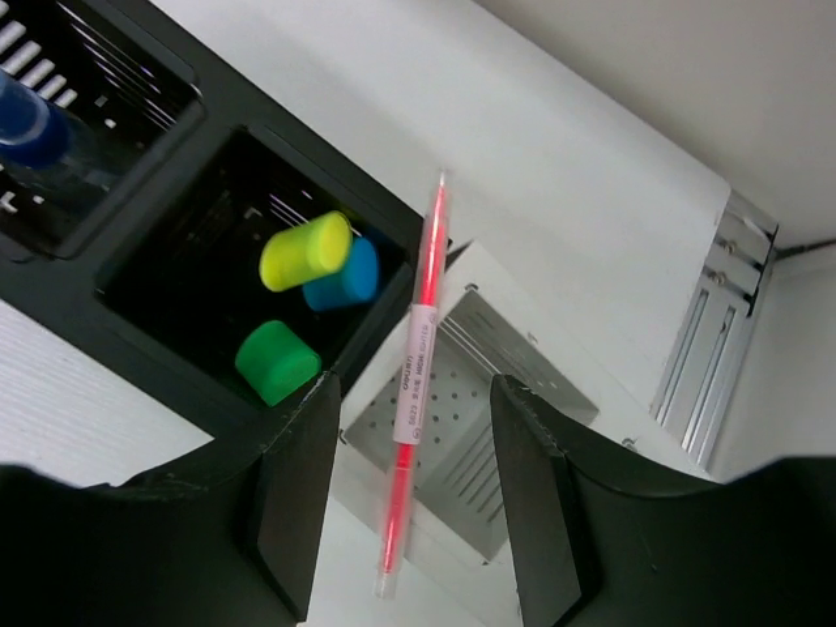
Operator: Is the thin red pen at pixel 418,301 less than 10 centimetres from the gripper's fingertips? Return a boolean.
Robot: True
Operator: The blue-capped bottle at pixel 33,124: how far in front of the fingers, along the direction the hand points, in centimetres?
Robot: 6.3 centimetres
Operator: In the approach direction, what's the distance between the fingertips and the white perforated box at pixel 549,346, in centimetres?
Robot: 4.1 centimetres
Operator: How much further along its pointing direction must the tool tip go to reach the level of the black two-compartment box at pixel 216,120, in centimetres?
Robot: 8.0 centimetres
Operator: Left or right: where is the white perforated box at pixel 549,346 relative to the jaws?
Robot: Right
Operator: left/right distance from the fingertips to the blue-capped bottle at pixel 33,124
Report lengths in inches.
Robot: 4.6 inches left
